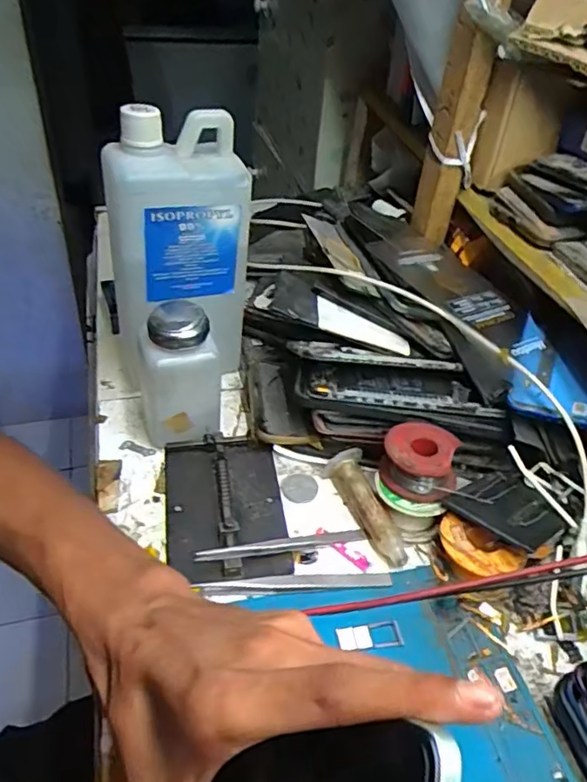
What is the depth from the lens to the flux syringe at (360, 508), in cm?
39.8
